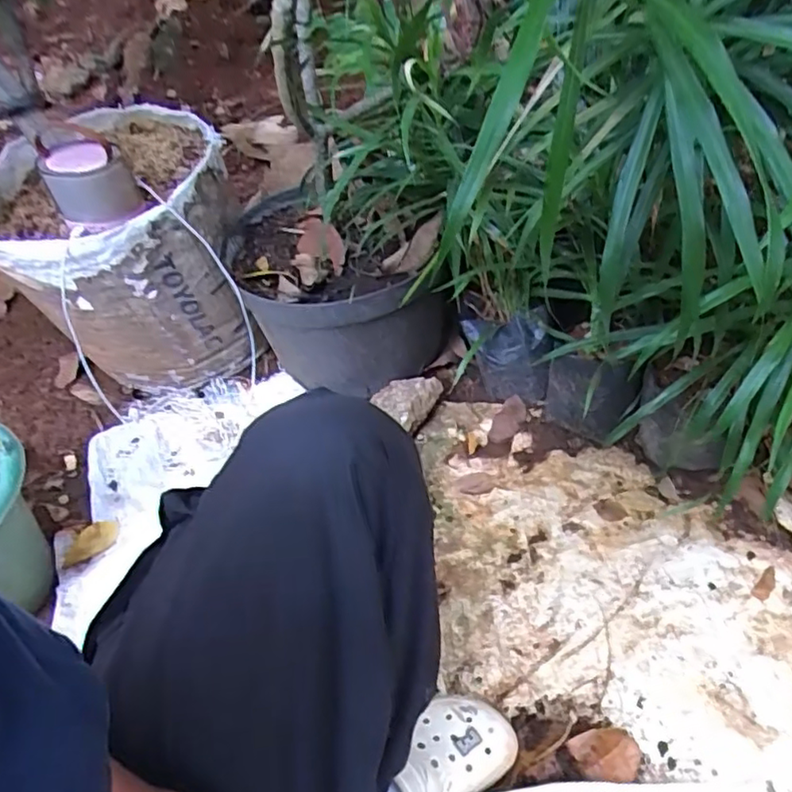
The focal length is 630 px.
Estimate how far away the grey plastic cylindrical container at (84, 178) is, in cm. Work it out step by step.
Edge pixels: (44, 184), (137, 184)
Real size ~ 11.4 cm
Apparent size = 137 - 44 = 93 px
Depth = focal length * real size / apparent size = 630 * 11.4 / 93 = 77.2 cm
